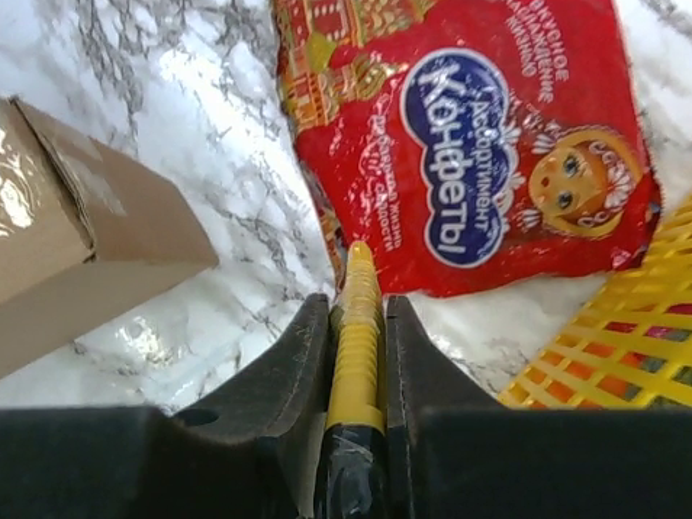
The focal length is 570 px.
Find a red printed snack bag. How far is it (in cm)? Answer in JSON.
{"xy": [470, 144], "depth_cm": 32.8}
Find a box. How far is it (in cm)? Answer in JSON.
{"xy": [51, 234], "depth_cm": 17.9}
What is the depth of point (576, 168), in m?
0.332
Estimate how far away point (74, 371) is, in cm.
35.6
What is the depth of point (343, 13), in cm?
32.7
